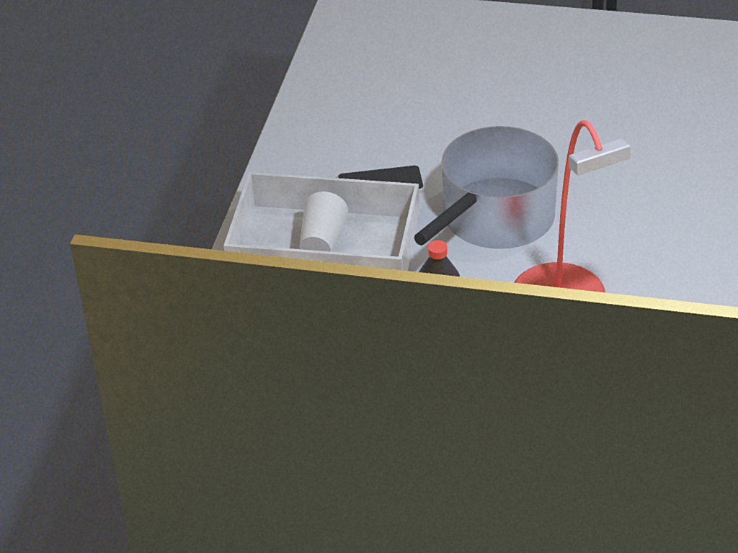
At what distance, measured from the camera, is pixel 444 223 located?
2.93 metres

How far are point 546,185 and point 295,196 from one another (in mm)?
449

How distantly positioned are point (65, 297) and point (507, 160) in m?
1.29

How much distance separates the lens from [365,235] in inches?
122.34

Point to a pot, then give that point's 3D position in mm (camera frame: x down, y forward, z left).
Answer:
(497,175), at (-181, 3206, -230)

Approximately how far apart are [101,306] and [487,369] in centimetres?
54.8

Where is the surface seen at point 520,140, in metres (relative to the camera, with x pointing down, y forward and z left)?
(-0.238, 3.146, -0.266)

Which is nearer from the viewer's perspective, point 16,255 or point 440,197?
point 440,197

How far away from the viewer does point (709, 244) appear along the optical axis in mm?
3057

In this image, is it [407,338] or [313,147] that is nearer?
[407,338]

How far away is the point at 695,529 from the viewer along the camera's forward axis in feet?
8.38

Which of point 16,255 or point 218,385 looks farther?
point 16,255

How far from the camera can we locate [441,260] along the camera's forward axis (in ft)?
9.08

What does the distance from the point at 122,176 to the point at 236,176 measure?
0.918 ft

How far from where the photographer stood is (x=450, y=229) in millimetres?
3111

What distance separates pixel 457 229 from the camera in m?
3.09

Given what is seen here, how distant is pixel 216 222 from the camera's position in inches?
166.16

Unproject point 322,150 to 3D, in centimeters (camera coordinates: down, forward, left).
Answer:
(-23.3, 329.9, 8.6)
